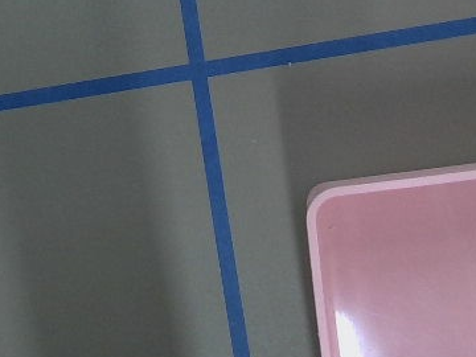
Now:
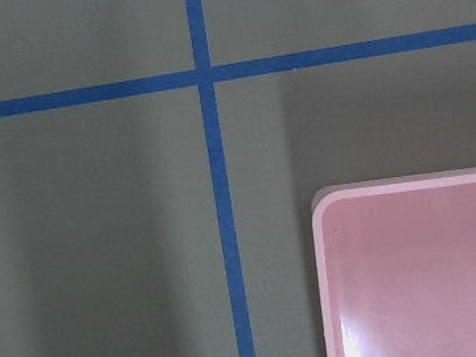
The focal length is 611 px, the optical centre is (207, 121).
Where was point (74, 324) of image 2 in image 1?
[67, 322]
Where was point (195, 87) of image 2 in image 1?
[188, 82]
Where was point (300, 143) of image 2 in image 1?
[296, 139]
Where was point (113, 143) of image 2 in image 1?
[105, 139]
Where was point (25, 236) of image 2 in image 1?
[17, 233]
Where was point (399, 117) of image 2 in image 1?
[397, 112]
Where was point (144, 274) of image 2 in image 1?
[138, 271]
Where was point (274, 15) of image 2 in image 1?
[269, 8]
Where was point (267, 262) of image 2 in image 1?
[262, 259]
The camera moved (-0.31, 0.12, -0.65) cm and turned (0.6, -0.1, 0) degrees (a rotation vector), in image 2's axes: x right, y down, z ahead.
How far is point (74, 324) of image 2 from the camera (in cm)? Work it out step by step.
Same point in image 1: (67, 322)
Lens distortion: small
Corrected for the turn = (67, 322) rotated by (-0.6, 0.1, 0) degrees = (68, 329)
Shift in x = 68 - 74 = -6 px, too small to triangulate
Estimated depth: about 39.4 cm
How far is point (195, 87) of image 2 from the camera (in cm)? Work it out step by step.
Same point in image 1: (188, 82)
Lens distortion: small
Corrected for the turn = (188, 82) rotated by (-0.6, 0.1, 0) degrees = (189, 88)
Shift in x = 189 - 195 = -6 px, too small to triangulate
Estimated depth: about 39.0 cm
